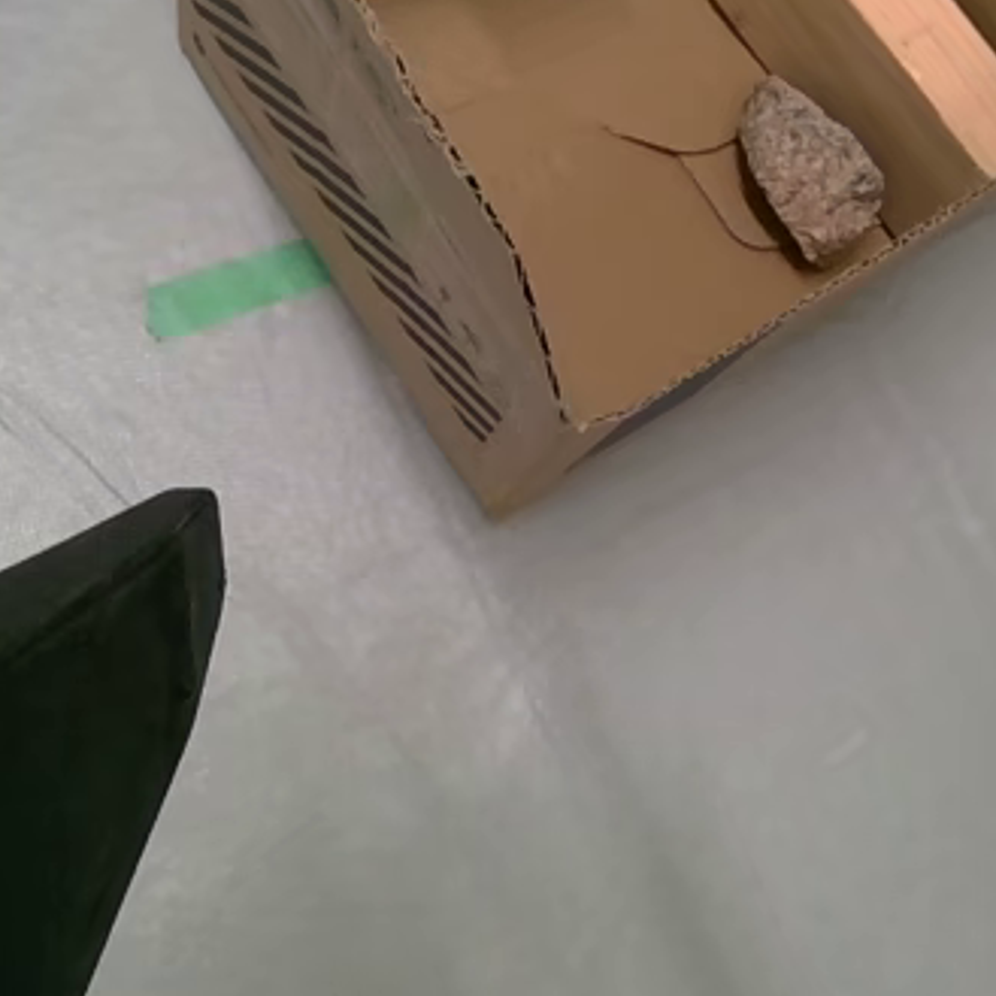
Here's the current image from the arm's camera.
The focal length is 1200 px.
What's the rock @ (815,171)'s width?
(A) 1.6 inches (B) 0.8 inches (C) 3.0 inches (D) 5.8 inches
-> A
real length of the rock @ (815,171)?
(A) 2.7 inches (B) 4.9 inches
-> A
